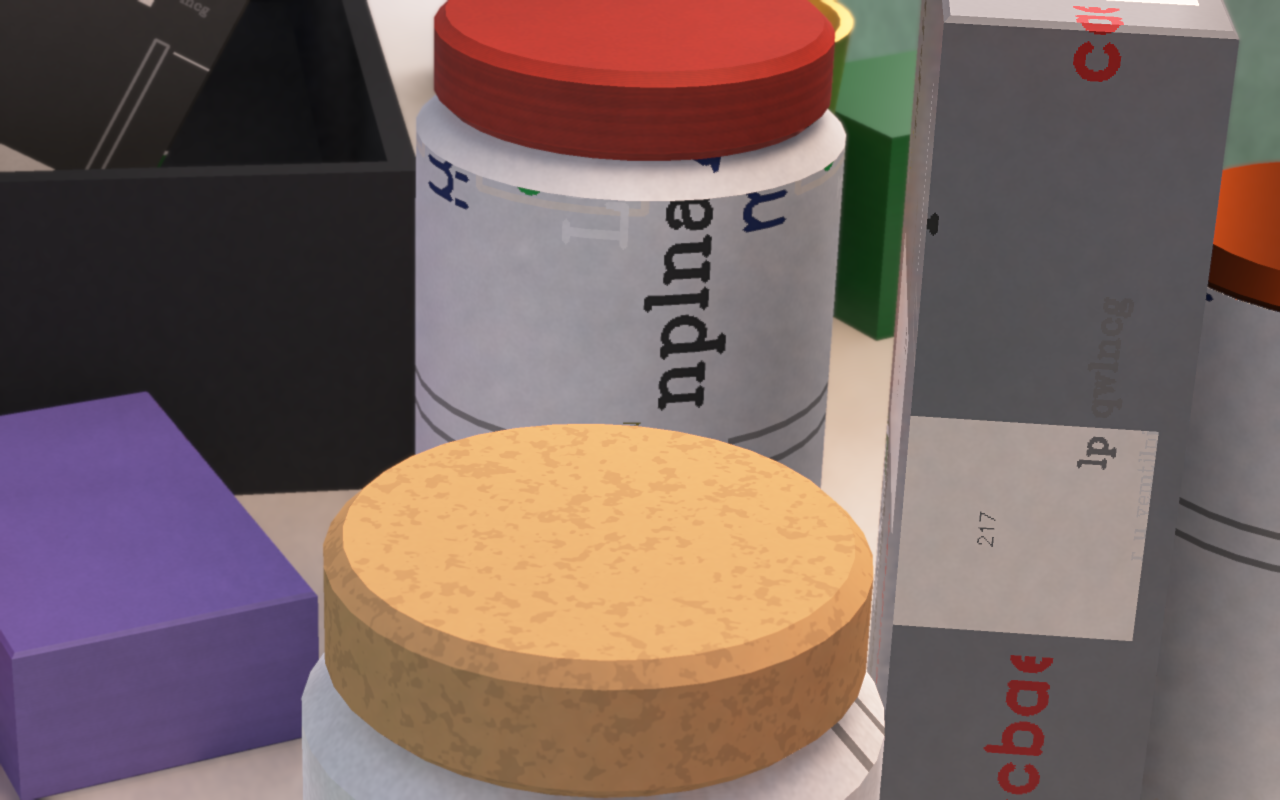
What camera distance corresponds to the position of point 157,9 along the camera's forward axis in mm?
609

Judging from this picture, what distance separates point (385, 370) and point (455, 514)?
0.322 m

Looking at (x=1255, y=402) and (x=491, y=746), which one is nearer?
(x=491, y=746)

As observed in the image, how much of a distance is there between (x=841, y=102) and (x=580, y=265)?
270mm

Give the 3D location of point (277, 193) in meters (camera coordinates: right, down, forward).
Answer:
(-0.077, -0.044, 0.578)

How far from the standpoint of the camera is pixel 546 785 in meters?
0.257

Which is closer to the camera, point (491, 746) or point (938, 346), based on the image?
point (491, 746)

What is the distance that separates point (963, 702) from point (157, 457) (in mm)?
217

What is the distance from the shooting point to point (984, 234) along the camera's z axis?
0.362 m

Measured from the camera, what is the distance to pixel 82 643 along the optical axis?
0.483 metres

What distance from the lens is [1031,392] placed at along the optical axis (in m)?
0.371

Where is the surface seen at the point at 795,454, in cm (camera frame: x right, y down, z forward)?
(2.7, 0.9, 47.2)

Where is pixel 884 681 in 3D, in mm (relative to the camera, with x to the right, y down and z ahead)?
(36, 42, 404)

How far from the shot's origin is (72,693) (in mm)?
486

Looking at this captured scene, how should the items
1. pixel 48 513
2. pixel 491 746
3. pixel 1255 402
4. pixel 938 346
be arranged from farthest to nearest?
1. pixel 48 513
2. pixel 1255 402
3. pixel 938 346
4. pixel 491 746

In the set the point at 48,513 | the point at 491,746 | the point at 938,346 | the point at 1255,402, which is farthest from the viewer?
the point at 48,513

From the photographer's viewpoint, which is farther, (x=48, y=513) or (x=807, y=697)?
(x=48, y=513)

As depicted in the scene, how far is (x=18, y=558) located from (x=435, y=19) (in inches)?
5.27

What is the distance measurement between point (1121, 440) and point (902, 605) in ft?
0.129

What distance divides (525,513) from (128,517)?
0.262 meters

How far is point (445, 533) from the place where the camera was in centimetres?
27.5

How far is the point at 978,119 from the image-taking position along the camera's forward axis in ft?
1.167

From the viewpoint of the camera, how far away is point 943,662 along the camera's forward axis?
0.389 meters
